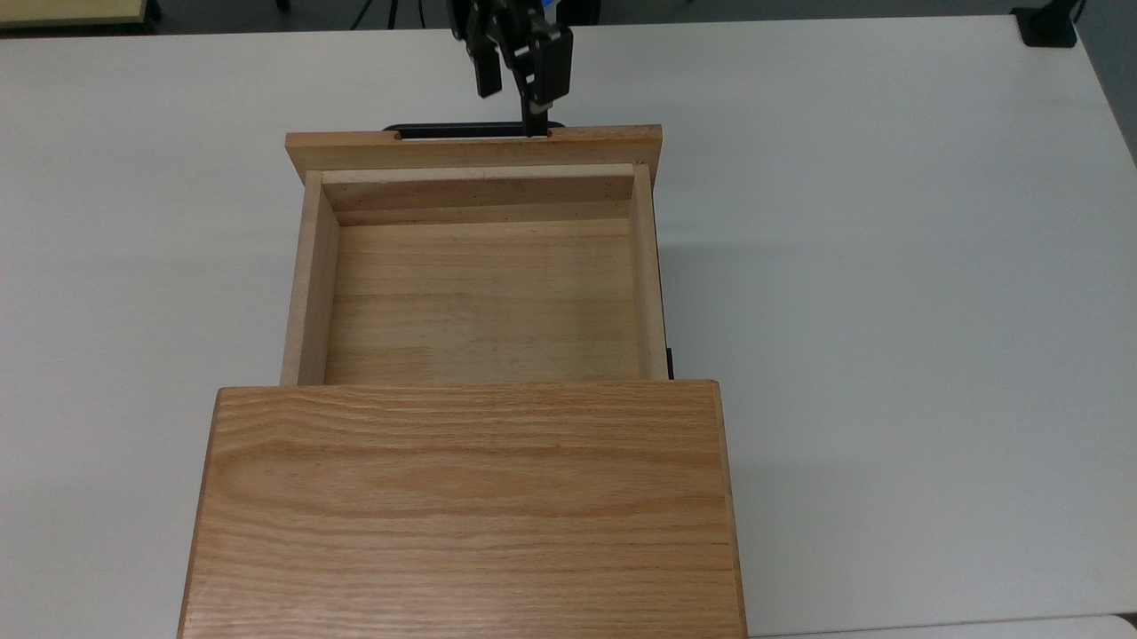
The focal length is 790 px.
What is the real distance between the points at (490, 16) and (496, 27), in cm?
0.9
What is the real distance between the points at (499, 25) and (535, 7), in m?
0.030
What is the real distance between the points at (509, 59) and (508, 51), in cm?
0.6
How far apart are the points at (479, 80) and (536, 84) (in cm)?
10.1
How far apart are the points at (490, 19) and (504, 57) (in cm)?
2.9
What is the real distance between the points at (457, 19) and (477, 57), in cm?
3.3
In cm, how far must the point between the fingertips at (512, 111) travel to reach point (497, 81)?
3.4
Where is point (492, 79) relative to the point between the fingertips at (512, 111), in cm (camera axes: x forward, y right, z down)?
0.6, -1.8, -2.9
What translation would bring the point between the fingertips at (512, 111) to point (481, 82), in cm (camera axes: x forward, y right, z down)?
0.0, -2.7, -2.5
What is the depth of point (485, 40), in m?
0.643
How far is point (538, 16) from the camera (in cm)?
57.6
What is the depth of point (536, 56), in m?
0.574
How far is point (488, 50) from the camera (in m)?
0.661
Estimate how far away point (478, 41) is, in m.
0.639
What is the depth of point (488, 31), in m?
0.619
